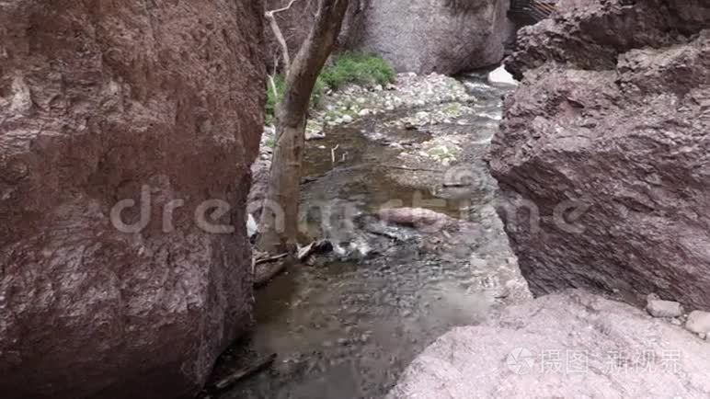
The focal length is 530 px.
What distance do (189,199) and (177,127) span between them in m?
0.40

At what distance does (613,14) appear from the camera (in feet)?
8.65

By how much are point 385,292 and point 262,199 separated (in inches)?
66.0

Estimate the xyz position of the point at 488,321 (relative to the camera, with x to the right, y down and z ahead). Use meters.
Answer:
(0.65, 0.59, 2.58)

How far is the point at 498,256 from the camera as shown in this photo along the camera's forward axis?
16.6 ft

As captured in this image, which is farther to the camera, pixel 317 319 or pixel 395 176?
pixel 395 176

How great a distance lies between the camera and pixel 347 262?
4.86 metres

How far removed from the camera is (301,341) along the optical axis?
3709 mm

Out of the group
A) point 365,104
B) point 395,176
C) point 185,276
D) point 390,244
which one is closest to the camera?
point 185,276

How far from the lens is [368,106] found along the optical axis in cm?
1102

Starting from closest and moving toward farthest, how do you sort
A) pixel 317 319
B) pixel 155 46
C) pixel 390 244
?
pixel 155 46 < pixel 317 319 < pixel 390 244

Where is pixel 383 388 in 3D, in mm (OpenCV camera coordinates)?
(180, 1176, 3293)

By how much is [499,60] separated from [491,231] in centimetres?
1338

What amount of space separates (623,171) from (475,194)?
439 centimetres

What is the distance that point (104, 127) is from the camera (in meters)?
1.98

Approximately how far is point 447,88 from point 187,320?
11.6 metres

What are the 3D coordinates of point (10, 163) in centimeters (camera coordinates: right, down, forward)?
(-112, -12, 173)

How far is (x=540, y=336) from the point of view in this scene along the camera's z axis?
7.45 ft

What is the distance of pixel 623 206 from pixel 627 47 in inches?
32.6

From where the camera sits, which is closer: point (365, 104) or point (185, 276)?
point (185, 276)

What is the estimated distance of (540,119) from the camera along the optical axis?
9.09ft

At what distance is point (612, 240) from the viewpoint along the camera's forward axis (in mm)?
2498

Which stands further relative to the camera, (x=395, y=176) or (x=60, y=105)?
(x=395, y=176)
